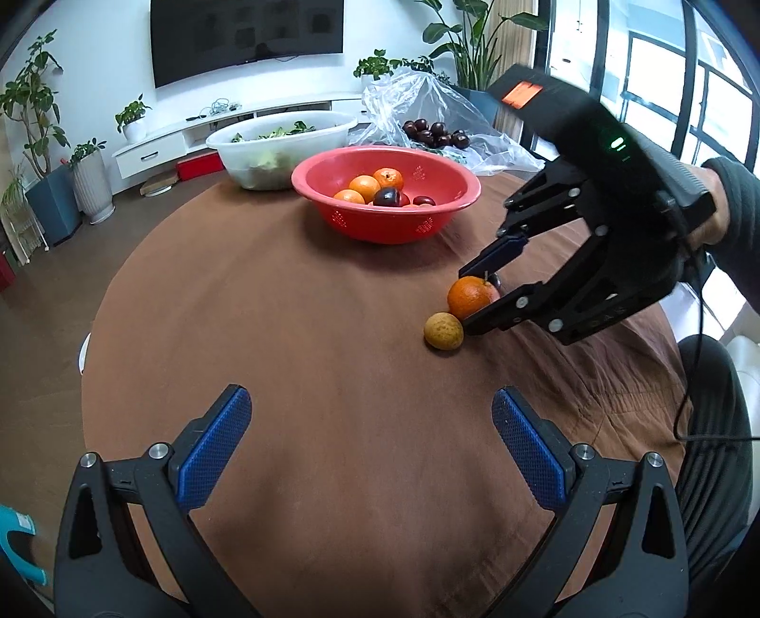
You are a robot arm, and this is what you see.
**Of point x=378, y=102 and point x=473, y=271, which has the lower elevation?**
point x=473, y=271

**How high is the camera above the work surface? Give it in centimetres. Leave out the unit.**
16.3

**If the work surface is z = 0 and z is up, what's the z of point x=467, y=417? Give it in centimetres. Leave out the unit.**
0.0

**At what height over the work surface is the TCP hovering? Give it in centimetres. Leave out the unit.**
4.5

